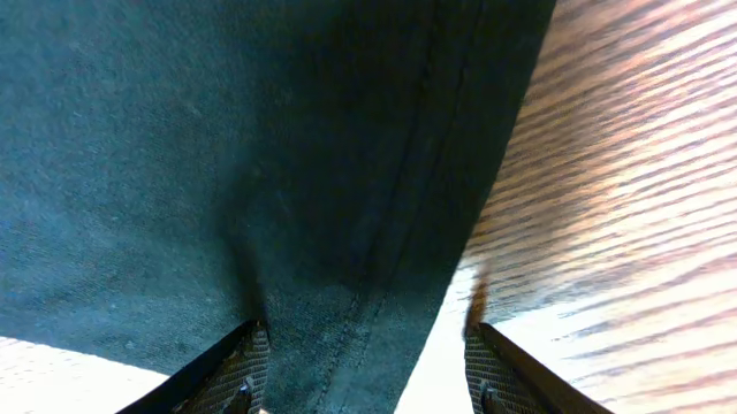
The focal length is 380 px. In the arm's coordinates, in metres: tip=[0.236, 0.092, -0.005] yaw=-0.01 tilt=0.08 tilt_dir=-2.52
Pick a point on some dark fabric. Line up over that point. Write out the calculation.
Dark fabric: pixel (308, 116)
Spot straight below the gripper: (365, 326)
Offset right in the picture: about -0.012 m
Offset up in the picture: about 0.055 m
Picture right, in the arm's axes = (cos(yaw), sin(yaw)) = (cos(-0.01), sin(-0.01)) = (1.000, -0.010)
Picture up, in the arm's axes = (-sin(yaw), cos(yaw)) = (0.010, 1.000)
Move = offset right * picture right + offset up * picture up = -0.012 * (1.000, -0.010) + 0.055 * (0.010, 1.000) = (-0.011, 0.055) m
New position = tip + move = (0.236, 0.092) + (-0.011, 0.055) = (0.225, 0.147) m
Distance to move = sqrt((-0.011)^2 + 0.055^2) = 0.056 m
Already lined up (within 0.02 m)? 0.056 >= 0.02, so no
